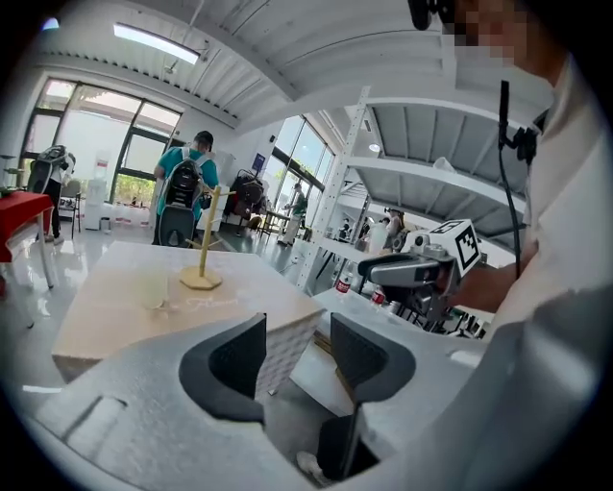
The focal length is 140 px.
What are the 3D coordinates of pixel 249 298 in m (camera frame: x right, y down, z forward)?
(-0.205, 0.191, 0.486)

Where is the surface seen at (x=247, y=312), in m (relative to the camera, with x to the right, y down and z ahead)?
(-0.184, 0.211, 0.412)

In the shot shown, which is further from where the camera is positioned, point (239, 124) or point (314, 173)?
point (314, 173)

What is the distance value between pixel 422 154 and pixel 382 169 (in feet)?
2.439

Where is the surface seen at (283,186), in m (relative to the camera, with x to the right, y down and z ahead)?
(-0.781, -2.039, 4.803)

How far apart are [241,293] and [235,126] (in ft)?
13.185

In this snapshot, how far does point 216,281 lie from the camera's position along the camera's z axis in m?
0.482

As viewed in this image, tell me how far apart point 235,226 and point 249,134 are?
2493 millimetres

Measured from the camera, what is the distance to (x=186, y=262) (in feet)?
1.708

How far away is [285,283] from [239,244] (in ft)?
8.150

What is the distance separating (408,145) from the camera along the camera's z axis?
33.34 inches

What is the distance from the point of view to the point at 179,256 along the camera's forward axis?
537 mm

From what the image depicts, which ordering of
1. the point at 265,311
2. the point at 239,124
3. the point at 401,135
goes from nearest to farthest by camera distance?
the point at 265,311 < the point at 401,135 < the point at 239,124

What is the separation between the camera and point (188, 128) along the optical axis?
78.20 inches

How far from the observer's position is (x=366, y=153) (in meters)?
5.197

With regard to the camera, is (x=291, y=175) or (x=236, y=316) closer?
(x=236, y=316)

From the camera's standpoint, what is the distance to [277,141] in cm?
392.6

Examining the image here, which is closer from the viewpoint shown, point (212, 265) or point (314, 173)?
point (212, 265)

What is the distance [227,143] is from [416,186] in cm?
388.9

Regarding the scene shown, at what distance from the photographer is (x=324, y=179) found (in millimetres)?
6132

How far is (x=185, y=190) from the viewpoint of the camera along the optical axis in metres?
1.086

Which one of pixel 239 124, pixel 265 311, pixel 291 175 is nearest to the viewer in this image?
pixel 265 311

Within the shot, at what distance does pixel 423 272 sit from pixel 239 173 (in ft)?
13.270
